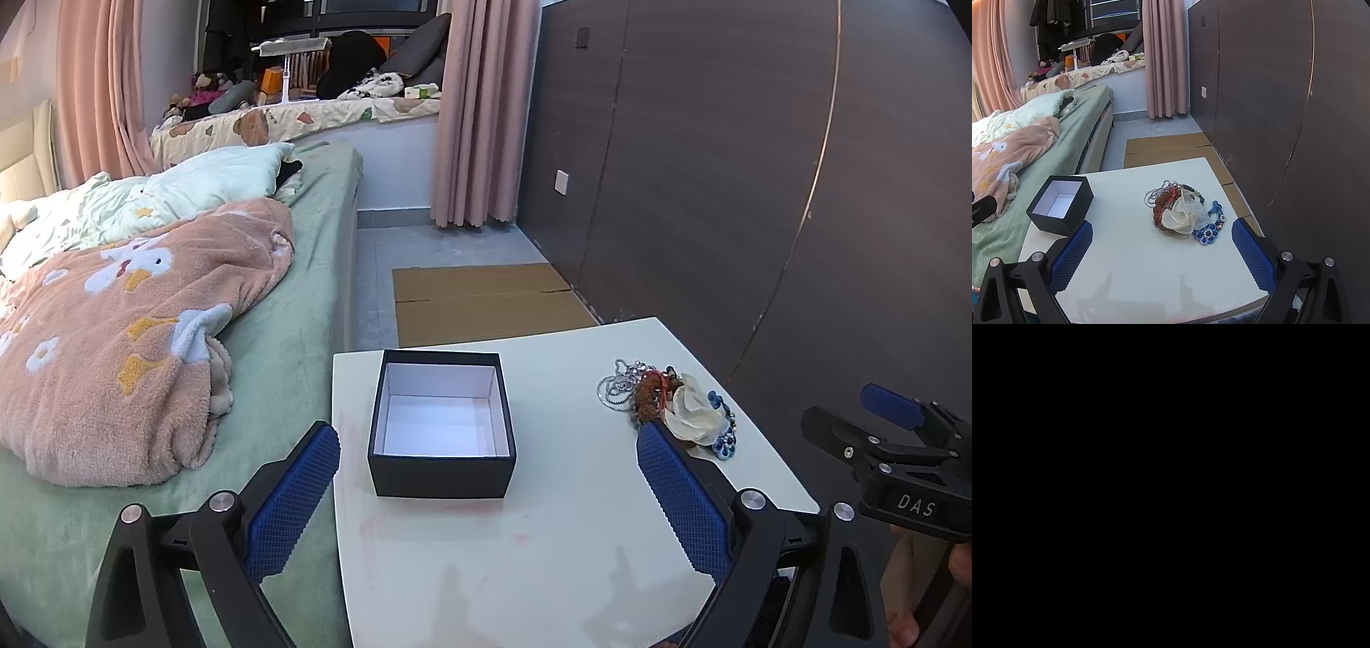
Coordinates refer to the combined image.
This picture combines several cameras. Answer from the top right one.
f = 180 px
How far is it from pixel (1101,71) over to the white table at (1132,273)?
1.82 m

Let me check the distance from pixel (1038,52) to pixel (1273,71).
3.00 m

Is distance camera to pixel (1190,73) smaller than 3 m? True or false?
true

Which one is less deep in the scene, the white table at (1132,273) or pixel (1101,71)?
the white table at (1132,273)

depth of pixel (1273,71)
0.56 m

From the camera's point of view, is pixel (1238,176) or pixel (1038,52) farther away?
pixel (1038,52)

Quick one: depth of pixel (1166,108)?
1.75 m

